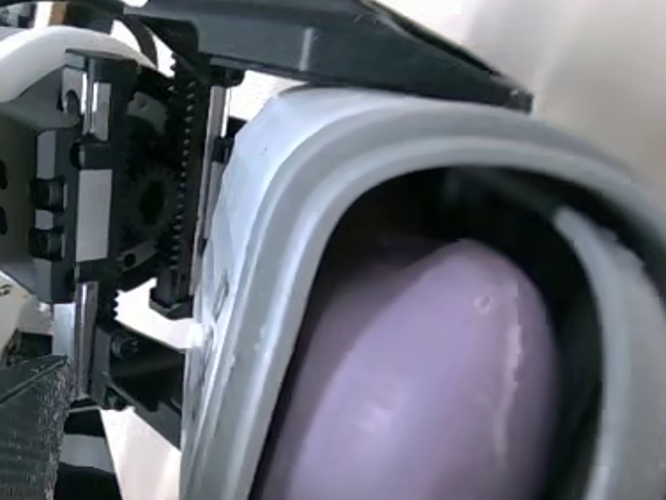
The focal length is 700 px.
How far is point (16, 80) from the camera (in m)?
0.150
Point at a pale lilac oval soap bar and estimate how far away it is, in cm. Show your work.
Location: (410, 451)
Edges: (279, 401), (544, 483)
Size in the image = √((544 − 279)² + (483 − 401)²) = 277 px
Physical size ≈ 2.4 cm
Depth = focal length × physical size / size in the image = 700 × 2.4 / 277 = 6.1 cm
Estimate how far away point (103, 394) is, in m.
0.153
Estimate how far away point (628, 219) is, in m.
0.063
